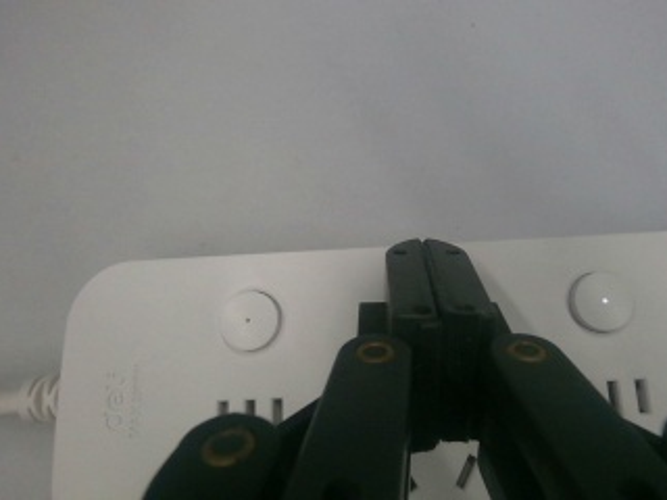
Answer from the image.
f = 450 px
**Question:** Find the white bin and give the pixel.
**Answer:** Not in the image

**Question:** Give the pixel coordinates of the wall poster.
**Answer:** Wall poster not visible

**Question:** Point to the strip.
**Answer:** x=140, y=353

